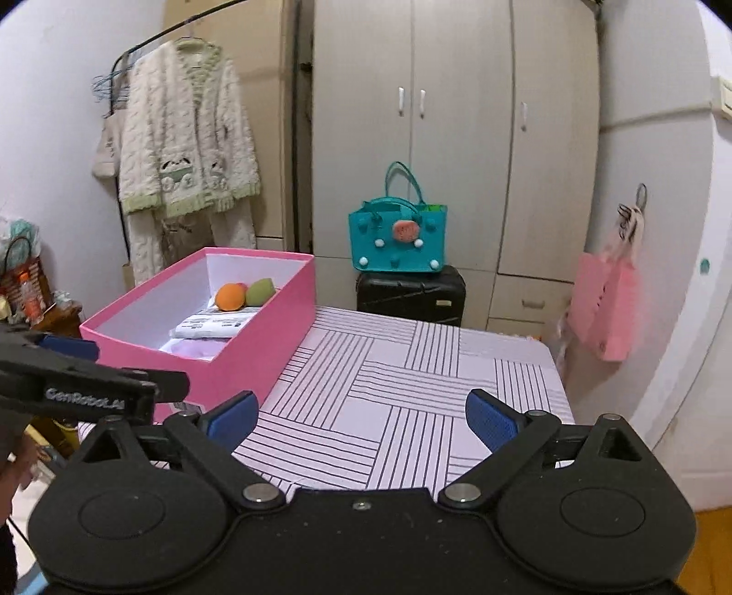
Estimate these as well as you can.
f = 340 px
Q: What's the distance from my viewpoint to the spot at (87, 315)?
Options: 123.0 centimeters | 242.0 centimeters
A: 123.0 centimeters
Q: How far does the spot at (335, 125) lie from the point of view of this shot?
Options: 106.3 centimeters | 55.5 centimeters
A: 106.3 centimeters
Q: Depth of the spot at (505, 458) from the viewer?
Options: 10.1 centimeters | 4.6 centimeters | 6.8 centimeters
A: 6.8 centimeters
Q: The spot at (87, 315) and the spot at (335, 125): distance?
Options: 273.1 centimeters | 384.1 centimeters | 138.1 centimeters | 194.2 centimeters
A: 138.1 centimeters
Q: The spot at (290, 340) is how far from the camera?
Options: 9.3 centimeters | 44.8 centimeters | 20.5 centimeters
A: 44.8 centimeters
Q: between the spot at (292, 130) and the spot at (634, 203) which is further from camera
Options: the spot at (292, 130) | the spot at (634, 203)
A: the spot at (292, 130)
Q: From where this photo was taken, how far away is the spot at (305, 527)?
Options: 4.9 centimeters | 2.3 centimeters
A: 4.9 centimeters
